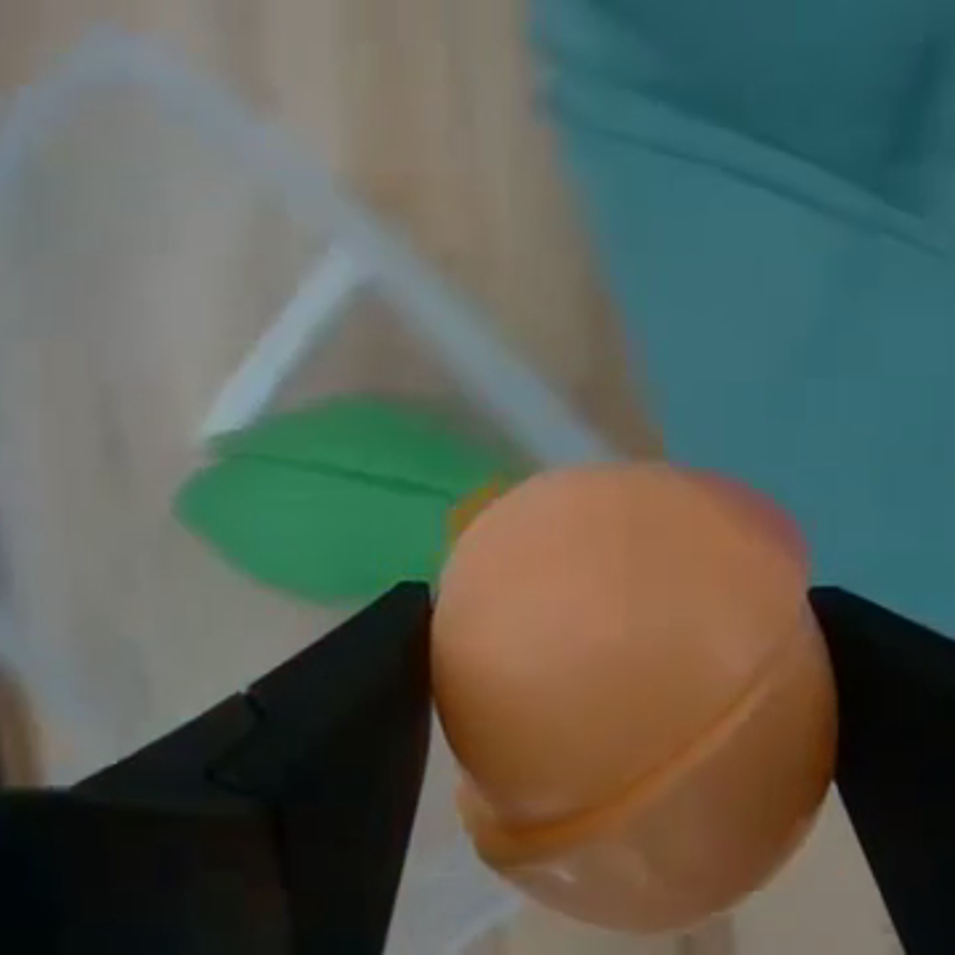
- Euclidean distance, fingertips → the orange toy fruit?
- 0.026 m
